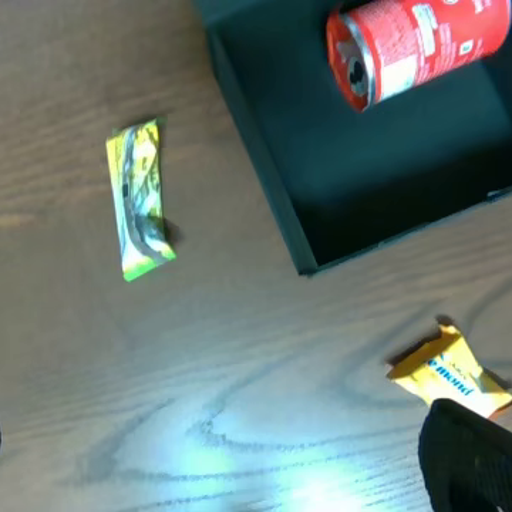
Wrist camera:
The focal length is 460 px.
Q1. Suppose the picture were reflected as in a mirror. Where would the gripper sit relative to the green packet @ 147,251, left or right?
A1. left

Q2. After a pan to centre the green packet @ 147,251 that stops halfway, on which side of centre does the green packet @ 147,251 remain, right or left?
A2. left

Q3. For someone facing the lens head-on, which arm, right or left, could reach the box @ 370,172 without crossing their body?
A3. left

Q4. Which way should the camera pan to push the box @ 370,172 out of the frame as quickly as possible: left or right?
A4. left

